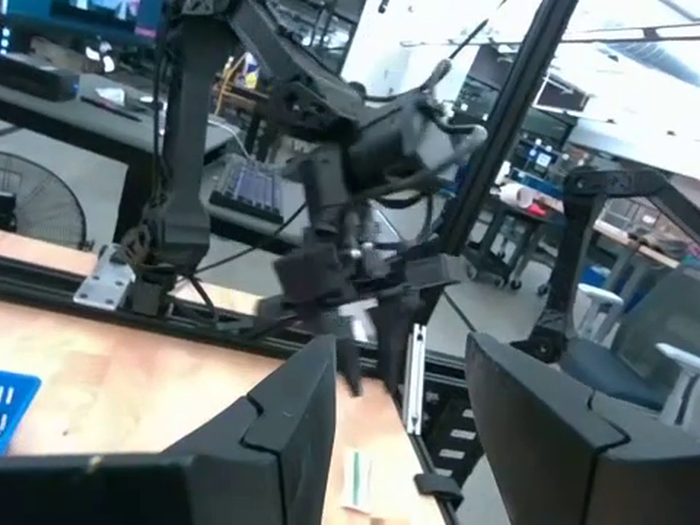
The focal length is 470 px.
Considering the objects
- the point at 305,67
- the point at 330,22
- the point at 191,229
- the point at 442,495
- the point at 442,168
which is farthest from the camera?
the point at 330,22

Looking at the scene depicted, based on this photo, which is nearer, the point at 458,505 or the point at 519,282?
the point at 458,505

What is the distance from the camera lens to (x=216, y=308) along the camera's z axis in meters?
0.685

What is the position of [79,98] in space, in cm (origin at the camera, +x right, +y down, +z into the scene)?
(-58.0, -35.2, 101.2)

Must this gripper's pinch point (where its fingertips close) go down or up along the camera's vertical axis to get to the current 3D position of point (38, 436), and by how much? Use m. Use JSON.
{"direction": "down", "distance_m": 0.134}

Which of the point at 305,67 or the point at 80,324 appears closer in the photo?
the point at 305,67

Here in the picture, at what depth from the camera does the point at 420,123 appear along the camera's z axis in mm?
358

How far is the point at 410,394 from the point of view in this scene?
0.667 meters

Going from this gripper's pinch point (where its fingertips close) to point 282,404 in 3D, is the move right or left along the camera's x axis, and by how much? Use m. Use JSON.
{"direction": "left", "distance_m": 0.021}

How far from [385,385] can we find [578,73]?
16.791 feet

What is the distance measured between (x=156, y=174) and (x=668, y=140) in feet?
18.494

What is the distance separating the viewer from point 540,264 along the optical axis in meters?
5.132

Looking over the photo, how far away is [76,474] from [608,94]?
5.731 meters

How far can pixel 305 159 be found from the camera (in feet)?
1.317

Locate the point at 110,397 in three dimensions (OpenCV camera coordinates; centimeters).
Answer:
(-24.9, 14.0, 48.7)

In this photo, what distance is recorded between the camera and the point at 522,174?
4974 mm

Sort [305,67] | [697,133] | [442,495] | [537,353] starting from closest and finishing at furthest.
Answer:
[305,67], [442,495], [537,353], [697,133]

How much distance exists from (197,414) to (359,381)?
8.21 inches

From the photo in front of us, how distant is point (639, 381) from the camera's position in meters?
2.135

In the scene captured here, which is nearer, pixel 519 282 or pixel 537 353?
pixel 537 353

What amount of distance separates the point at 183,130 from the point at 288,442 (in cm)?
55.9

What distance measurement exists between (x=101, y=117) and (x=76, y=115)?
4.9cm

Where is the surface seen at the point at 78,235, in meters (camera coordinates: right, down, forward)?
(-1.035, -0.102, 1.792)

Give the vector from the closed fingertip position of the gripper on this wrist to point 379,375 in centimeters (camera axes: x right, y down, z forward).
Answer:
(3.4, 15.2, 60.7)

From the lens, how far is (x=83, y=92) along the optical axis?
1.055m

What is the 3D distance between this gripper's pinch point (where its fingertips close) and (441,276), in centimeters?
28.9

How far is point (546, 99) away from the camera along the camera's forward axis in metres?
4.930
